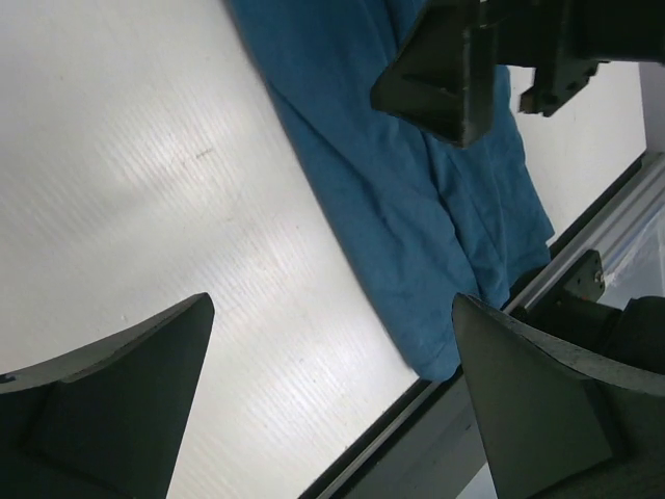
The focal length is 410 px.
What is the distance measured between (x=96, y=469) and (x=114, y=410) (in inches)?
0.44

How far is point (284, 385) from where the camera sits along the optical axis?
30.5cm

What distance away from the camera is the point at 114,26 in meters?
0.21

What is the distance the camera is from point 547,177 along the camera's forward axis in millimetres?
426

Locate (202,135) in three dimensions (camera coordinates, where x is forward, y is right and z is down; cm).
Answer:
(24.0, -7.9, -7.1)

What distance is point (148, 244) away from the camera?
0.24m

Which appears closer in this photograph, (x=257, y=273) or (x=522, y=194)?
(x=257, y=273)

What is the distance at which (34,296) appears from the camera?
0.21 m

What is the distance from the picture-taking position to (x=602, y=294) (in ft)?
1.71

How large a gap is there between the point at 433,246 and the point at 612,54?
0.19 meters

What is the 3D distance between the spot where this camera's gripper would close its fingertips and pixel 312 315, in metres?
0.16

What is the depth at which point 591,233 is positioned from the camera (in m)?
0.49

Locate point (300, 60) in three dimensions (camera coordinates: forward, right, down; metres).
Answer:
(0.250, -0.021, -0.120)

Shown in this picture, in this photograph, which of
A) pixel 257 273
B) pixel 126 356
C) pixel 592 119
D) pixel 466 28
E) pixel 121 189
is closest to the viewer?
pixel 126 356

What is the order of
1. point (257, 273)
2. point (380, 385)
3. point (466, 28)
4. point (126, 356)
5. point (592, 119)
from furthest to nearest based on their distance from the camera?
point (592, 119) → point (380, 385) → point (257, 273) → point (466, 28) → point (126, 356)

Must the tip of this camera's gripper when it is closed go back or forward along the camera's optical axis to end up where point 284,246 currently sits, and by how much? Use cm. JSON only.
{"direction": "forward", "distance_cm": 13.3}

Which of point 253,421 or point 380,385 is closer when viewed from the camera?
point 253,421

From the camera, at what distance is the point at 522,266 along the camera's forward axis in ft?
1.36

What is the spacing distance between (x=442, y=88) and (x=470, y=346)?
125mm

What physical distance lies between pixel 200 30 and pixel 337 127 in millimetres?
97

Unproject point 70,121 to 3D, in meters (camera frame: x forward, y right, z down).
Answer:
(0.205, -0.135, -0.069)

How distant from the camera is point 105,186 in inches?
8.63

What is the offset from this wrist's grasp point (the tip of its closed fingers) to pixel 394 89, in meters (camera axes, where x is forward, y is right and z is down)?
(0.069, 0.033, -0.106)

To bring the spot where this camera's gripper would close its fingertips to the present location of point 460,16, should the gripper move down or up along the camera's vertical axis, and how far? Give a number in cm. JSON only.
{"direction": "up", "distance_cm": 11.4}

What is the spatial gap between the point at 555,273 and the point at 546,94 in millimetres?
340

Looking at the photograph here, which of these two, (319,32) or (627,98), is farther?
(627,98)

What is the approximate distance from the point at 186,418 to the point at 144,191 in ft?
0.49
